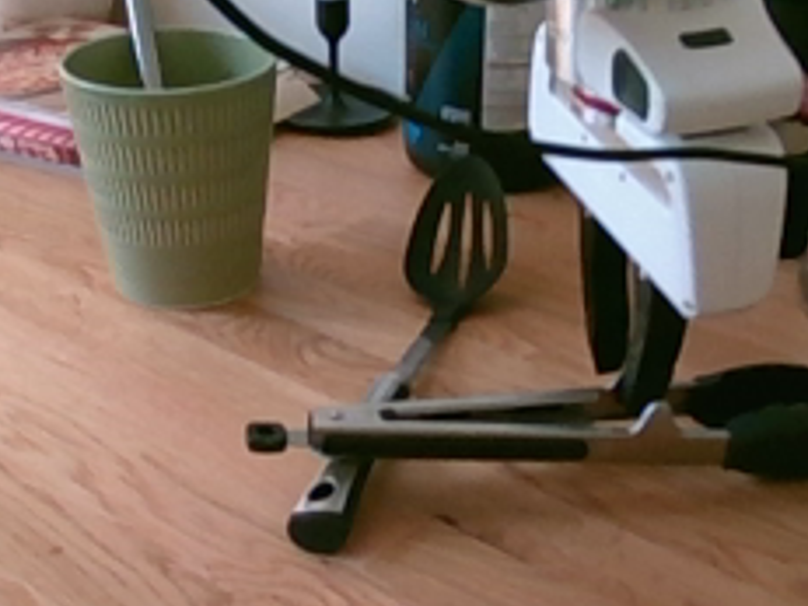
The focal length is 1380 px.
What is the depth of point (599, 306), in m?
0.706
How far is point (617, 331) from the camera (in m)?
0.717
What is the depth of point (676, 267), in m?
0.572
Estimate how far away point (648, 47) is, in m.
0.547
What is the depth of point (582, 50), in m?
0.573
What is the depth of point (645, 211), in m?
0.595
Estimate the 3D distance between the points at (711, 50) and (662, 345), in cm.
14.8
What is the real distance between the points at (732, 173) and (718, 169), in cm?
0.6
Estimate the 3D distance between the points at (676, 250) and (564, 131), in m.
0.131
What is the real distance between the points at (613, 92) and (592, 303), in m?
0.161
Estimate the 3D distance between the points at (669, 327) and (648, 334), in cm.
1.0
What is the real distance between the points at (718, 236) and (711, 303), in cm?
2.9
